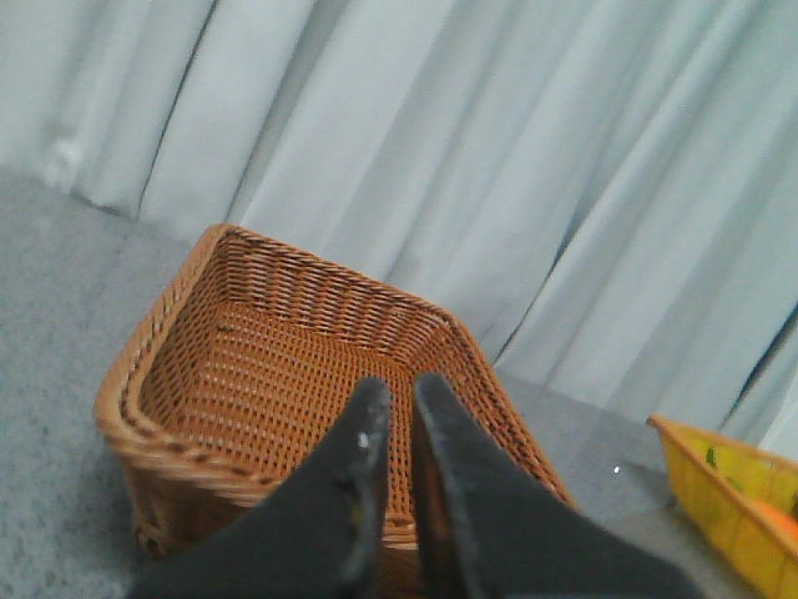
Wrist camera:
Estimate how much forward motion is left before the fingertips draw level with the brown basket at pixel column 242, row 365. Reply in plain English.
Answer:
It's 286 mm.
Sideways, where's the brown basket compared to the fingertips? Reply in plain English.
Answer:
106 mm to the left or so.
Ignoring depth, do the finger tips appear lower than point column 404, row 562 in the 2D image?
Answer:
No.
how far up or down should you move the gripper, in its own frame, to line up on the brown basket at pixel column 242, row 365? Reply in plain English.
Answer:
Move the gripper 139 mm down.
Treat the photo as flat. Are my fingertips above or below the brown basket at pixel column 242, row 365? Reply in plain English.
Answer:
In the photo, the fingertips are below the brown basket at pixel column 242, row 365.
